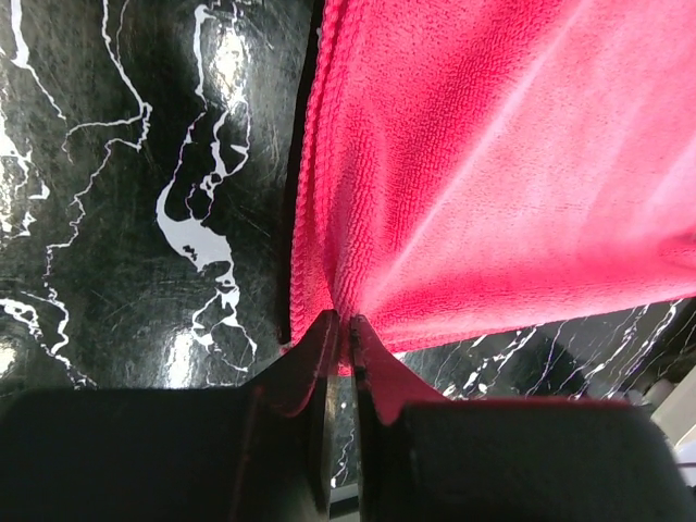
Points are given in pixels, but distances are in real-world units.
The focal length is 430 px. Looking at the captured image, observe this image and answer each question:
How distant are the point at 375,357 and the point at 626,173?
0.184 m

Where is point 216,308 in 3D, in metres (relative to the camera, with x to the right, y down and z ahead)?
(-0.050, 0.016, 0.159)

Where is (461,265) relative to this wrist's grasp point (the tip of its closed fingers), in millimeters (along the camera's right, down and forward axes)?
(52, -19, 41)

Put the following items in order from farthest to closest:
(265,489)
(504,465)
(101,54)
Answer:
1. (101,54)
2. (265,489)
3. (504,465)

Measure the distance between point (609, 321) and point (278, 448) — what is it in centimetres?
33.6

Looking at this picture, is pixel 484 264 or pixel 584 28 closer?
pixel 584 28

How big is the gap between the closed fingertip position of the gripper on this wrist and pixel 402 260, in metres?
0.037

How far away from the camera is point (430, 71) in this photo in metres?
0.139

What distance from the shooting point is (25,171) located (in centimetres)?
10.9

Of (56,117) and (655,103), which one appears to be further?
(655,103)

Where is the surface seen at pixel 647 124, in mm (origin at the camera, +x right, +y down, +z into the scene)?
(139, -65, 195)

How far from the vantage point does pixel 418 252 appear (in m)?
0.173

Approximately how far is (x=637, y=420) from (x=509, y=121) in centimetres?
14.9

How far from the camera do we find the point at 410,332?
0.187 m

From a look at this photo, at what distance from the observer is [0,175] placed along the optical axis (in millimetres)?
107

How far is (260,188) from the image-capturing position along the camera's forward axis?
0.459 feet

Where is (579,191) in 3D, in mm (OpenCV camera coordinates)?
(109, -35, 200)

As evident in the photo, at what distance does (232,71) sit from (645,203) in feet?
0.735

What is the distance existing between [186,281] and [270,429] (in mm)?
113

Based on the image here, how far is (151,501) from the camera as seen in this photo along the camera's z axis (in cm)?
2.9

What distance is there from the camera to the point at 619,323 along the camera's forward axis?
327mm

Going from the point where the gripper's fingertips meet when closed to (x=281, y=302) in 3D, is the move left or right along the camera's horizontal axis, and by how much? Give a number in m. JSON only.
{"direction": "left", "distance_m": 0.026}

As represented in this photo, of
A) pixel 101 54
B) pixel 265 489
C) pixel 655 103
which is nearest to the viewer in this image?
pixel 265 489

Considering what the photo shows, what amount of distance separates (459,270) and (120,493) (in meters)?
0.176

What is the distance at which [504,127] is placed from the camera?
0.160 m

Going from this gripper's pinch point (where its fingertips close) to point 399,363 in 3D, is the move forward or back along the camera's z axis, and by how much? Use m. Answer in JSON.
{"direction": "back", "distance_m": 0.056}
